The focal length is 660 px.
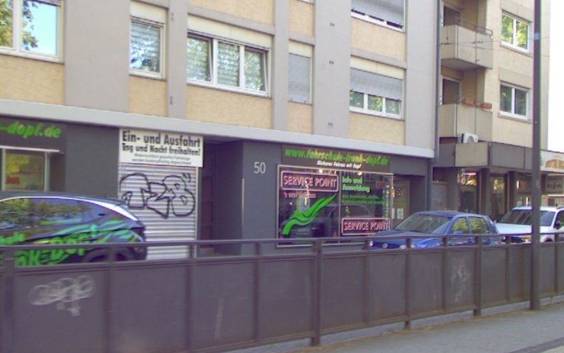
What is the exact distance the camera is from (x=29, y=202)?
8673 mm

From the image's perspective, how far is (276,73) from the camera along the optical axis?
18052 mm

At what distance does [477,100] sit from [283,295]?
22202 mm

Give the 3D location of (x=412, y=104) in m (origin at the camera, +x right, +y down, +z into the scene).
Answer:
(4.28, -2.28, 22.41)

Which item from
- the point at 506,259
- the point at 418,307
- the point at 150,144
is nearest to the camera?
the point at 418,307

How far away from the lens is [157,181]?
15478 mm

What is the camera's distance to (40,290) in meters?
4.09

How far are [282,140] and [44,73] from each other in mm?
7100

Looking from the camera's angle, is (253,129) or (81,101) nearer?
(81,101)

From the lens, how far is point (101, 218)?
931cm

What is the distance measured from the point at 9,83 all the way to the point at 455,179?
53.9 feet

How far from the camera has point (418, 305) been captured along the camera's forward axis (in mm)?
7058

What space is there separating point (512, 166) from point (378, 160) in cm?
866

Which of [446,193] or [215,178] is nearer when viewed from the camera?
[215,178]

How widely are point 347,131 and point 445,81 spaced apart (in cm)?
879

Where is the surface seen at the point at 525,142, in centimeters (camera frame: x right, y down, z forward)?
(996, -133, 2797)

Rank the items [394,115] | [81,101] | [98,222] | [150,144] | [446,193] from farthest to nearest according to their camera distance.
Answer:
1. [446,193]
2. [394,115]
3. [150,144]
4. [81,101]
5. [98,222]

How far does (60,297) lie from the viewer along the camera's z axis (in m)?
4.16

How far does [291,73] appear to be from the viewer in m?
18.6

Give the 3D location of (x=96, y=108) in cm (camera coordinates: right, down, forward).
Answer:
(-403, -142, 1409)

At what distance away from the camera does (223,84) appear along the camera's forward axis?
16919mm

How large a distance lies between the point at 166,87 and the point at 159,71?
0.42 meters

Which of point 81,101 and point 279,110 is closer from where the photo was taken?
point 81,101
